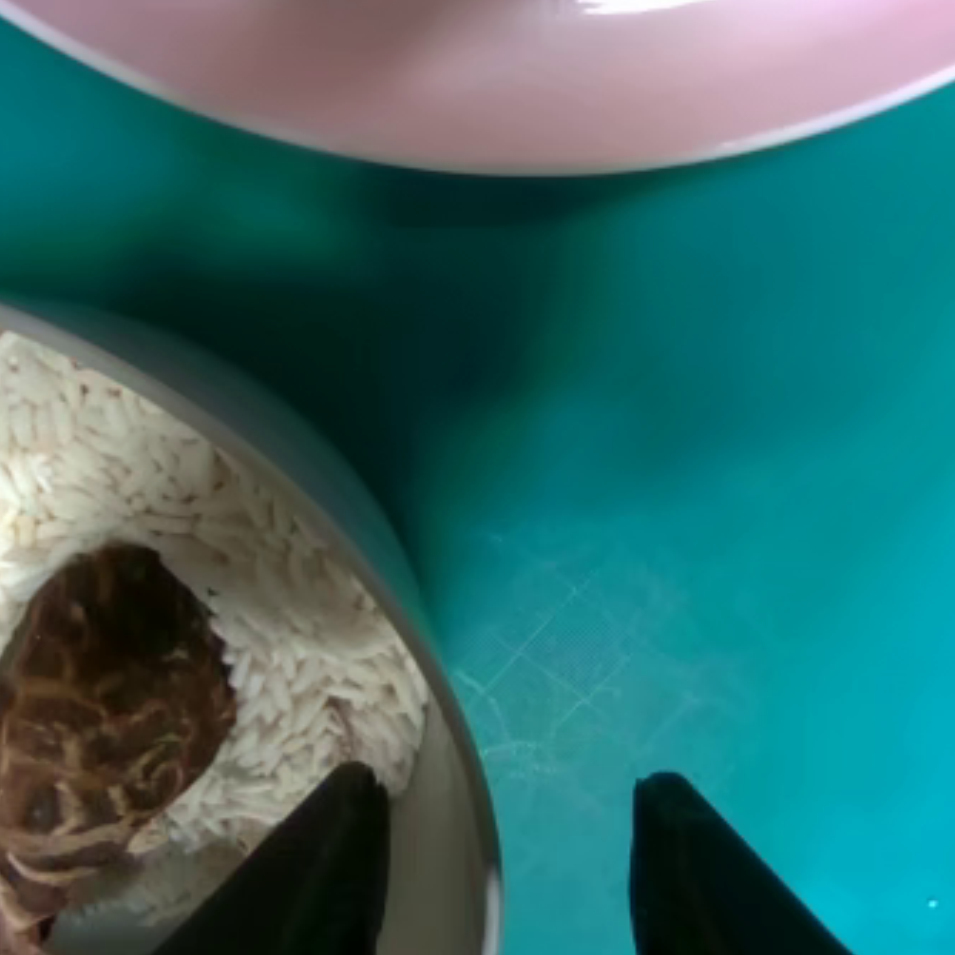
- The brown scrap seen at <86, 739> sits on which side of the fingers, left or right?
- Left
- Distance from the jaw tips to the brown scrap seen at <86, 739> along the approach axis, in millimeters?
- 8mm
